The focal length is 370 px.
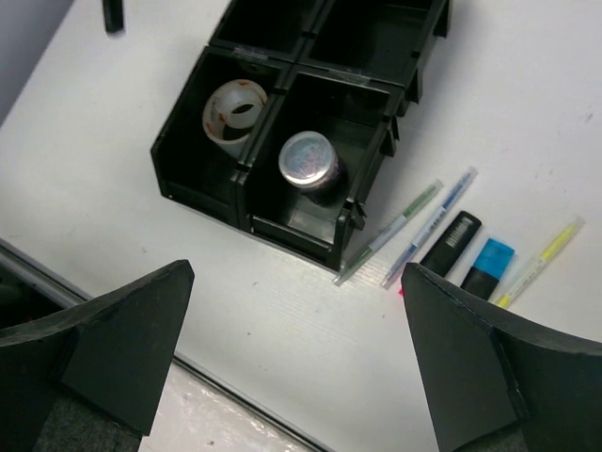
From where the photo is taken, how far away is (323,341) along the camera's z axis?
1.247 ft

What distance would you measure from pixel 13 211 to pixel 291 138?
1.553 ft

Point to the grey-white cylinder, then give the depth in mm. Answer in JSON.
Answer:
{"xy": [308, 161], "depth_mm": 376}

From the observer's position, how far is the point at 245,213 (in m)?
0.39

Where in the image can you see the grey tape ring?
(235, 114)

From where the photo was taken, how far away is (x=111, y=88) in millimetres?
566

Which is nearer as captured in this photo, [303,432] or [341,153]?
[303,432]

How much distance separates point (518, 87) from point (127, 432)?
1.463ft

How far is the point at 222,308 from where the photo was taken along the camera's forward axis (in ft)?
1.38

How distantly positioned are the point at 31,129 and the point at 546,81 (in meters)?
0.73

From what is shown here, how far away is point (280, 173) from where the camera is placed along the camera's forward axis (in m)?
0.42

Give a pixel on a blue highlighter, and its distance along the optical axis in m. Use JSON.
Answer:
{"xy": [489, 266], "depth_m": 0.341}

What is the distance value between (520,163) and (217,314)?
1.185 ft

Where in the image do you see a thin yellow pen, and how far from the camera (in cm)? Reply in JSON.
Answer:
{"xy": [541, 261], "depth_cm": 33.9}

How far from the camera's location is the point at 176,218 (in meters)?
0.47

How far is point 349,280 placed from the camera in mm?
388

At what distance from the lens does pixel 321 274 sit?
1.307 feet

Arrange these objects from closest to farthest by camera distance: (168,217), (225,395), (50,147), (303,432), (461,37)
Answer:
(303,432)
(225,395)
(461,37)
(168,217)
(50,147)

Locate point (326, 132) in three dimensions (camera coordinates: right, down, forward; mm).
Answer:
(21, -107, 437)

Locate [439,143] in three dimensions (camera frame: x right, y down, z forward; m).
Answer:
(0.141, -0.086, 0.397)

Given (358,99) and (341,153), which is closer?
(358,99)
